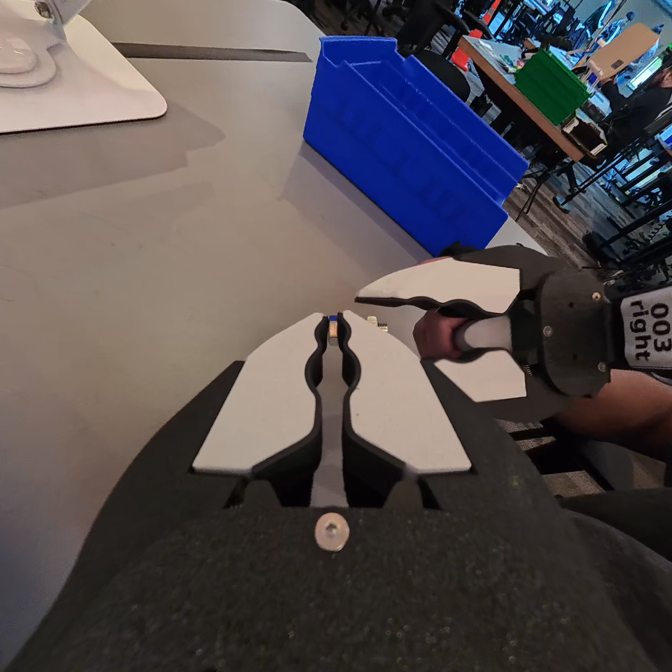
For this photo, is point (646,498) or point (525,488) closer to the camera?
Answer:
Point (525,488)
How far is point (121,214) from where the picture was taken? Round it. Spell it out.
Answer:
Nine inches
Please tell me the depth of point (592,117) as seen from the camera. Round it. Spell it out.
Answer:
Fifty-seven inches
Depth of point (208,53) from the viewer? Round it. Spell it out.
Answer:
Fifteen inches
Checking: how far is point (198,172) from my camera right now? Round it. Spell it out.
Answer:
Eleven inches
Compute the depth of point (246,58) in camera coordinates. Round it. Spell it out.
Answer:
Seventeen inches
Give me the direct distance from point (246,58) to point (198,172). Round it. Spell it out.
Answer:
Eleven inches
